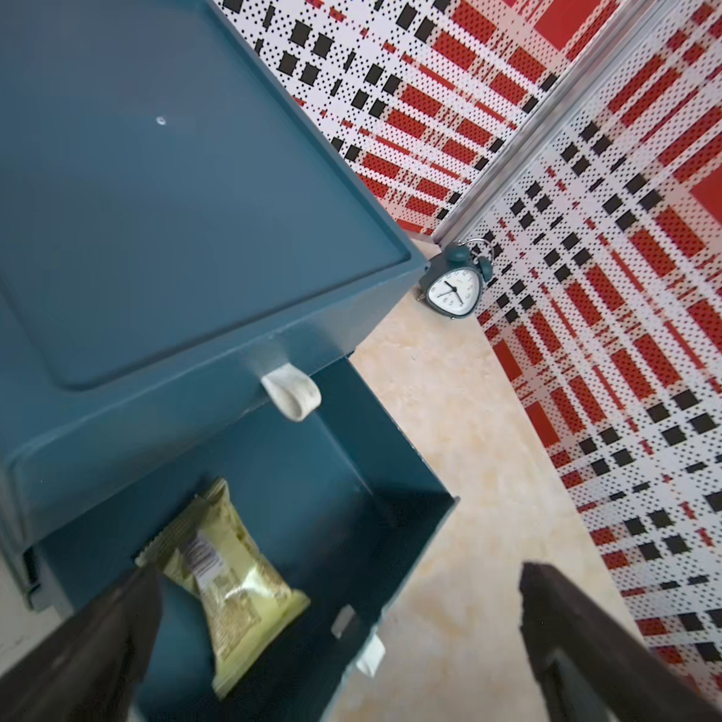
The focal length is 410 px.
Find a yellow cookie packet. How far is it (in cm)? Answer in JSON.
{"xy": [204, 550], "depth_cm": 20.1}
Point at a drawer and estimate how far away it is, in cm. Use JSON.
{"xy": [344, 505], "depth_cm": 28.2}
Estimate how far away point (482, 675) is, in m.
0.356
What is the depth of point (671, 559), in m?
0.525
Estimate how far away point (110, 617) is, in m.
0.081
